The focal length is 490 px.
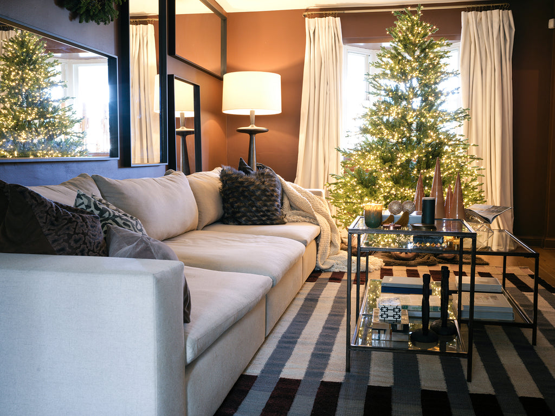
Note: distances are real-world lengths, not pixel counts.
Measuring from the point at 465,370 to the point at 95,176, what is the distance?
194 centimetres

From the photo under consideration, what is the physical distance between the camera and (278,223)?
11.7ft

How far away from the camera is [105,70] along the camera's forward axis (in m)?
3.03

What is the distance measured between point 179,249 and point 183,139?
6.28ft

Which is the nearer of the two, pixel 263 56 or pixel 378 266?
pixel 378 266

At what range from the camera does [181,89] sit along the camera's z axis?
13.8 ft

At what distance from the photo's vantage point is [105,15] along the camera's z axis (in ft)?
9.38

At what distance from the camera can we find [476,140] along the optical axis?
5.07m

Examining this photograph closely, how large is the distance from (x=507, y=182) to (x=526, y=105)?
821 mm

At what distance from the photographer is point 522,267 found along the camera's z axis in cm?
407

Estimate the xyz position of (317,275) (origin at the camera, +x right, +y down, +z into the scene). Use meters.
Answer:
(0.31, 0.51, 3.71)

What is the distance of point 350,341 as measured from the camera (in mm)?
2059

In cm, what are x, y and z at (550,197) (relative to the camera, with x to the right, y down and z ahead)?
(276, -10, 497)

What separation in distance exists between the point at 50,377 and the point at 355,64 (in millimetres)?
5078

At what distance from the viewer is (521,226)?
5168 mm

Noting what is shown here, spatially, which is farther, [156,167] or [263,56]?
[263,56]

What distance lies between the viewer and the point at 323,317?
2.70 m

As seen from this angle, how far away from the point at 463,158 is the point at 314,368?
3.00 metres

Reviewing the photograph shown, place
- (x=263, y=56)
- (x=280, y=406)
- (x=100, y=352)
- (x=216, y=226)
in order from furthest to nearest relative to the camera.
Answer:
(x=263, y=56)
(x=216, y=226)
(x=280, y=406)
(x=100, y=352)

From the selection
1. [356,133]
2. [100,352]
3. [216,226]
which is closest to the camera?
[100,352]

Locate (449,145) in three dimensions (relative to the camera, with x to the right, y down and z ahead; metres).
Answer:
(1.54, -0.56, 4.42)

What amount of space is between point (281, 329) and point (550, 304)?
1.69 metres

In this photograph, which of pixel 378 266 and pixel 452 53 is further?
pixel 452 53
